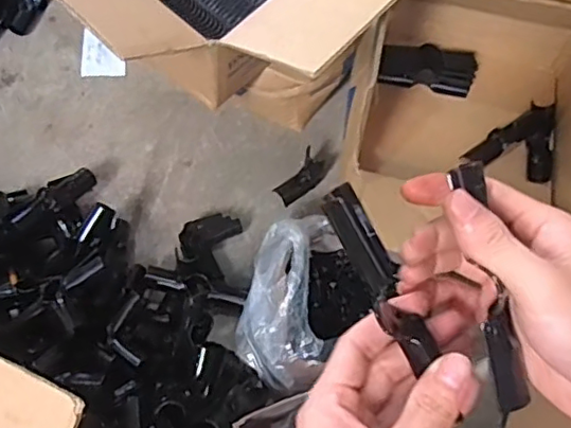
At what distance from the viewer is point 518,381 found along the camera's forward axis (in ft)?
1.123

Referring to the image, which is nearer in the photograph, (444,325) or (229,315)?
(444,325)

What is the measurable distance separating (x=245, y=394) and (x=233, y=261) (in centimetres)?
19.5

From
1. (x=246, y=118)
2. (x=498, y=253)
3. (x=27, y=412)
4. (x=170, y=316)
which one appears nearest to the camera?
(x=498, y=253)

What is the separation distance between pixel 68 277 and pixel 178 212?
0.194 metres

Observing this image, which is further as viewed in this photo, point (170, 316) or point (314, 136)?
point (314, 136)

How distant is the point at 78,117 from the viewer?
932mm

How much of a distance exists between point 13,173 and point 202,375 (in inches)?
16.21

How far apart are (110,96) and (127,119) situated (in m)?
0.049

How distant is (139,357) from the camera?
27.64 inches

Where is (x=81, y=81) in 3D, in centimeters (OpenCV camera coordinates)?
(-31.1, -20.2, 96.1)

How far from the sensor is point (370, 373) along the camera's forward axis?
346 millimetres

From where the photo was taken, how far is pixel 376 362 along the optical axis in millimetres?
347

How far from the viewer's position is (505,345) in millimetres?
342

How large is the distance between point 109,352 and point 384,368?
17.23 inches

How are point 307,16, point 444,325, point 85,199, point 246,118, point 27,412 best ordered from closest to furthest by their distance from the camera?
1. point 444,325
2. point 27,412
3. point 307,16
4. point 85,199
5. point 246,118

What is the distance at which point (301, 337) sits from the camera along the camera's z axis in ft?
2.265

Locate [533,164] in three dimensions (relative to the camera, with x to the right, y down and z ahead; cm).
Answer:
(33.3, -6.6, 87.9)

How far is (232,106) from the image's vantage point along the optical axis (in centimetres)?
94.7

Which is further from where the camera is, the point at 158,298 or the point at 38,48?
the point at 38,48

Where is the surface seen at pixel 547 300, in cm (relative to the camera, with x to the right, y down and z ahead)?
(12.2, 4.0, 30.6)

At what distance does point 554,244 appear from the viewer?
329 millimetres

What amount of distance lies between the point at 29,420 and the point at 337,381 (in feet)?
1.172
